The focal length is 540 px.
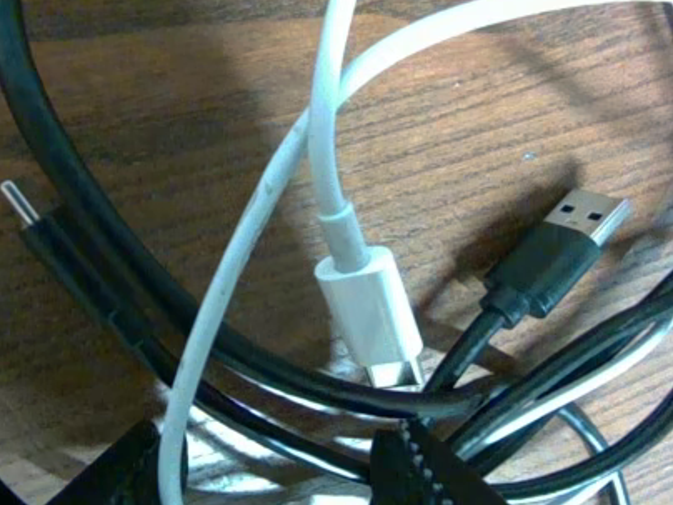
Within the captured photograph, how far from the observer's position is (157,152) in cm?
9.0

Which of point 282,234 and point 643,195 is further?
point 643,195

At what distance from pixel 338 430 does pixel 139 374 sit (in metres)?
0.045

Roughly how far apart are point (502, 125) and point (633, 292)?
59 mm

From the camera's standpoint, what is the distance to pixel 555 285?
11.3 cm

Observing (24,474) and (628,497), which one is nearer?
(24,474)

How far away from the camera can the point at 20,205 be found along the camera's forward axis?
0.273 ft

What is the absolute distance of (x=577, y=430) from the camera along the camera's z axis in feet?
0.456

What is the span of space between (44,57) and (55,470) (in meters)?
0.073

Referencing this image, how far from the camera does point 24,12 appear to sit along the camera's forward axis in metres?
0.078

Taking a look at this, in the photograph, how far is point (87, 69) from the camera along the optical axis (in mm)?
83

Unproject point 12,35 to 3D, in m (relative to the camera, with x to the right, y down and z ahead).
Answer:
(-0.047, -0.031, 0.074)

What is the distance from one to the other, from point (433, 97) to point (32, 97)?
0.234 feet

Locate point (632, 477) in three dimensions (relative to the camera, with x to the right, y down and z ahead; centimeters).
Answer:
(8.2, 6.3, 15.7)

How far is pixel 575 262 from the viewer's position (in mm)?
114

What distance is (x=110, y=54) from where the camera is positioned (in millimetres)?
84

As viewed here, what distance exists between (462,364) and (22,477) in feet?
0.287

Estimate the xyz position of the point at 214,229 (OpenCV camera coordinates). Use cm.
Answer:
(-2.2, -0.4, 9.7)

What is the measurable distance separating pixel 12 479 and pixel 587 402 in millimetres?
132

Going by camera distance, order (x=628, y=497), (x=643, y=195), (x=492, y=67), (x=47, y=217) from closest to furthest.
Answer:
(x=47, y=217), (x=492, y=67), (x=643, y=195), (x=628, y=497)

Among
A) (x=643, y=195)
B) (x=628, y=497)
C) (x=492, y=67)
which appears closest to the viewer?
(x=492, y=67)

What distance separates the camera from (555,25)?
0.377 ft
